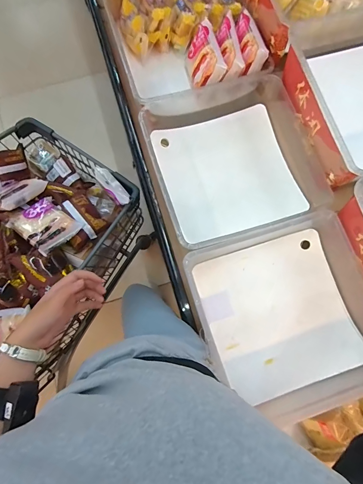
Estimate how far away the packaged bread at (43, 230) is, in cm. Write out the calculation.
Endpoints: (6, 223), (81, 228)
Real size ≈ 15.5 cm
Size in the image = sqrt((81 - 6)^2 + (228 - 223)^2) = 75 px
Focal length ≈ 290 px
Depth = focal length * real size / size in the image = 290 * 15.5 / 75 = 59.9 cm
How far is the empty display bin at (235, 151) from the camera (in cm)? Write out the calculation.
Endpoints: (156, 179), (303, 132)
Real size ≈ 32.0 cm
Size in the image = sqrt((303 - 156)^2 + (179 - 132)^2) = 154 px
Depth = focal length * real size / size in the image = 290 * 32.0 / 154 = 60.3 cm
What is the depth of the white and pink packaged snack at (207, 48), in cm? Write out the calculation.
Endpoints: (198, 24), (219, 82)
Real size ≈ 13.1 cm
Size in the image = sqrt((219 - 198)^2 + (82 - 24)^2) = 62 px
Depth = focal length * real size / size in the image = 290 * 13.1 / 62 = 61.3 cm
